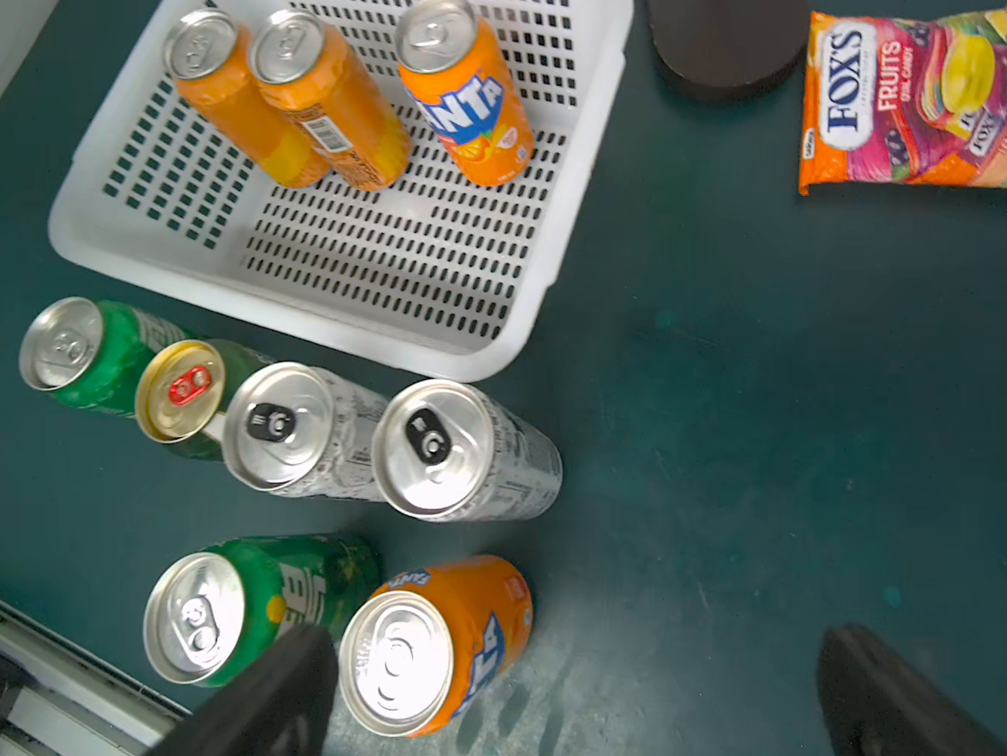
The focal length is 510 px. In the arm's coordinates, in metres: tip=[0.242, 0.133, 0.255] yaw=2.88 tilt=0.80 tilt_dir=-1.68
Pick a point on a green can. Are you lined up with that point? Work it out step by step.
Green can: pixel (252, 587)
Where the gripper would land, going straight down: (625, 586)
Error right in the image ≈ -0.177 m
Error up in the image ≈ 0.001 m
Image right, in the arm's axes = (cos(yaw), sin(yaw)) = (cos(2.88), sin(2.88)) = (-0.966, 0.259)
Image up, in the arm's axes = (-sin(yaw), cos(yaw)) = (-0.259, -0.966)
Move = error right * image right + error up * image up = -0.177 * (-0.966, 0.259) + 0.001 * (-0.259, -0.966) = (0.171, -0.047) m
Goal = tip + move = (0.242, 0.133) + (0.171, -0.047) = (0.413, 0.086) m
Length of the move = sqrt(0.171^2 + (-0.047)^2) = 0.177 m
Lined up (within 0.02 m)? 0.177 >= 0.02, so no
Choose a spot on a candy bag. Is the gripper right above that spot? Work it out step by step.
Candy bag: pixel (920, 90)
Where the gripper would land, going straight down: (625, 586)
Error right in the image ≈ 0.211 m
Error up in the image ≈ 0.302 m
Image right, in the arm's axes = (cos(yaw), sin(yaw)) = (cos(2.88), sin(2.88)) = (-0.966, 0.259)
Image up, in the arm's axes = (-sin(yaw), cos(yaw)) = (-0.259, -0.966)
Move = error right * image right + error up * image up = 0.211 * (-0.966, 0.259) + 0.302 * (-0.259, -0.966) = (-0.282, -0.237) m
Goal = tip + move = (0.242, 0.133) + (-0.282, -0.237) = (-0.040, -0.104) m
Length of the move = sqrt((-0.282)^2 + (-0.237)^2) = 0.368 m
Lined up (within 0.02 m)? 0.368 >= 0.02, so no
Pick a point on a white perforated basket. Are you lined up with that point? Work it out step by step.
White perforated basket: pixel (408, 276)
Where the gripper would land, going straight down: (625, 586)
Error right in the image ≈ -0.168 m
Error up in the image ≈ 0.214 m
Image right, in the arm's axes = (cos(yaw), sin(yaw)) = (cos(2.88), sin(2.88)) = (-0.966, 0.259)
Image up, in the arm's axes = (-sin(yaw), cos(yaw)) = (-0.259, -0.966)
Move = error right * image right + error up * image up = -0.168 * (-0.966, 0.259) + 0.214 * (-0.259, -0.966) = (0.107, -0.250) m
Goal = tip + move = (0.242, 0.133) + (0.107, -0.250) = (0.349, -0.117) m
Length of the move = sqrt(0.107^2 + (-0.250)^2) = 0.272 m
Lined up (within 0.02 m)? 0.272 >= 0.02, so no
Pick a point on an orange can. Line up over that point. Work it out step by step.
Orange can: pixel (438, 631)
Where the gripper would land, going straight down: (625, 586)
Error right in the image ≈ -0.077 m
Error up in the image ≈ -0.013 m
Image right, in the arm's axes = (cos(yaw), sin(yaw)) = (cos(2.88), sin(2.88)) = (-0.966, 0.259)
Image up, in the arm's axes = (-sin(yaw), cos(yaw)) = (-0.259, -0.966)
Move = error right * image right + error up * image up = -0.077 * (-0.966, 0.259) + (-0.013) * (-0.259, -0.966) = (0.078, -0.007) m
Goal = tip + move = (0.242, 0.133) + (0.078, -0.007) = (0.320, 0.126) m
Length of the move = sqrt(0.078^2 + (-0.007)^2) = 0.078 m
Lined up to begin with (within 0.02 m)? 0.078 >= 0.02, so no
